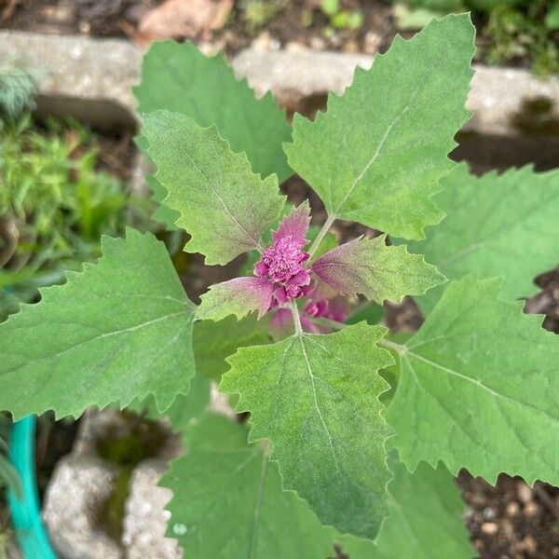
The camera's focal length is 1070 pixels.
the green hose at <30, 494> measured width: 1.8 cm
the green leaf at <390, 131> width estimate: 5.6 cm
the green hose at <30, 494> range from camera: 64.0 cm
the green leaf at <390, 131> len: 9.7 cm
straight-line distance the green hose at <30, 494> to the green leaf at <390, 131>: 34.5 cm
